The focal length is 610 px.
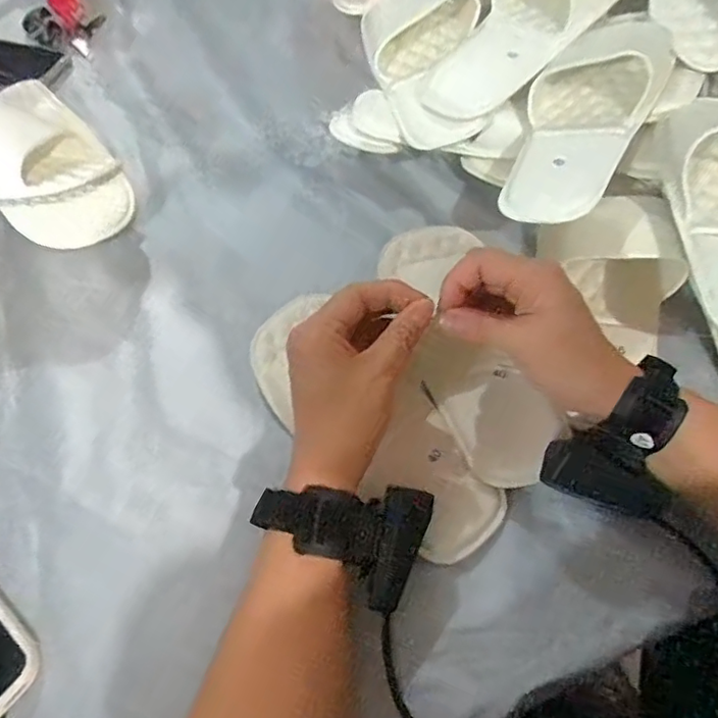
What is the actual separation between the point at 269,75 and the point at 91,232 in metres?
0.30

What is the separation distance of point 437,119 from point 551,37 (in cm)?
11.4

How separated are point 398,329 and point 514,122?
0.27m

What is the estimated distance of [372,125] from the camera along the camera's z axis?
22.06 inches

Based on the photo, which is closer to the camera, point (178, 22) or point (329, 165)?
point (329, 165)

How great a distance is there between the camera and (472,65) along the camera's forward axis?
0.51 m

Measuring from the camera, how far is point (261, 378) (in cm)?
45.1

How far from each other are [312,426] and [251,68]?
1.782 ft

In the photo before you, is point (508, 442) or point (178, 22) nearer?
point (508, 442)

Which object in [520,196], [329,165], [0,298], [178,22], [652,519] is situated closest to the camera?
[652,519]

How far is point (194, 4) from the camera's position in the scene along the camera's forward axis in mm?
813

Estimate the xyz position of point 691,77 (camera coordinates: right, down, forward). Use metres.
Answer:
(0.273, -0.231, 0.483)

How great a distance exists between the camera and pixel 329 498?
33.2cm

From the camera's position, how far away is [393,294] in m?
0.37

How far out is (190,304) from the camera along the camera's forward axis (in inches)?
20.19

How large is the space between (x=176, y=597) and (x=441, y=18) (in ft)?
1.82

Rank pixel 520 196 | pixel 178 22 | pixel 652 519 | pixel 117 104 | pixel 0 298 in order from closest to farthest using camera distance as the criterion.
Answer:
pixel 652 519, pixel 520 196, pixel 0 298, pixel 117 104, pixel 178 22

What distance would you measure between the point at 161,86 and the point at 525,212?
48.4 centimetres

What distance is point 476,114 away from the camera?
513 millimetres

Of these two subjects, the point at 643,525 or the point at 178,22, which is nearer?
the point at 643,525

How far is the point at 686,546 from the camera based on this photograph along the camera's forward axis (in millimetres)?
370

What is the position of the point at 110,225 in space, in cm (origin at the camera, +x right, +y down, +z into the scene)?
(-21.5, -11.6, 54.0)

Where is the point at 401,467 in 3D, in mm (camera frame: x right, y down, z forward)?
(29, 73, 408)
